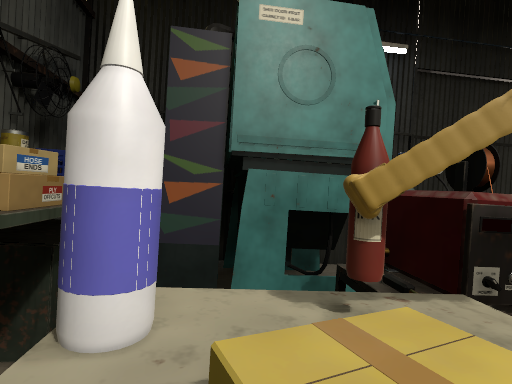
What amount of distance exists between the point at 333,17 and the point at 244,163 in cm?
115.6

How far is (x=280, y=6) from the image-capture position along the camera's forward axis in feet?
6.562

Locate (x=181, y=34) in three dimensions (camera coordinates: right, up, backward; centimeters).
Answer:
(-51.5, 108.8, -208.8)

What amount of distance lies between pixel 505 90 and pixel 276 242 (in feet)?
15.019

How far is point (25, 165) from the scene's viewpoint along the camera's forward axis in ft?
3.723

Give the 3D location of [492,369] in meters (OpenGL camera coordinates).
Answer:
(0.120, -0.090, -0.153)

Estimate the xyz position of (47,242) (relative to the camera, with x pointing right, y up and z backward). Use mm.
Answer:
(-1058, -256, -1533)

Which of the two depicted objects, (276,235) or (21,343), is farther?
(276,235)

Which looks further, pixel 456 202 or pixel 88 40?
pixel 88 40

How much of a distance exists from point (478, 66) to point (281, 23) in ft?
12.077

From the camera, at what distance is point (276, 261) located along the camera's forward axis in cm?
205.8

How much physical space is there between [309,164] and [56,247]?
1572 mm

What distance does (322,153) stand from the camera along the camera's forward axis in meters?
2.055

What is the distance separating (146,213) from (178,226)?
195.1cm

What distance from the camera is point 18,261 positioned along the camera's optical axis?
1496 mm

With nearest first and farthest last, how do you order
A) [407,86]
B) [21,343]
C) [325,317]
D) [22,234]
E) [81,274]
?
[81,274]
[325,317]
[21,343]
[22,234]
[407,86]

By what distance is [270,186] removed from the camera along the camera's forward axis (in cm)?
203.4

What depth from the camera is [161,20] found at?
12.058 feet

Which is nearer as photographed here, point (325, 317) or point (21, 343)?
point (325, 317)

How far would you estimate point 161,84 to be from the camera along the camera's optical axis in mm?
3680

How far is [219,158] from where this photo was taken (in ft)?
7.008

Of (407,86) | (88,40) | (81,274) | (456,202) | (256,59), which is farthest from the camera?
(407,86)

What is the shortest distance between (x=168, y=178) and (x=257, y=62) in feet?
3.229
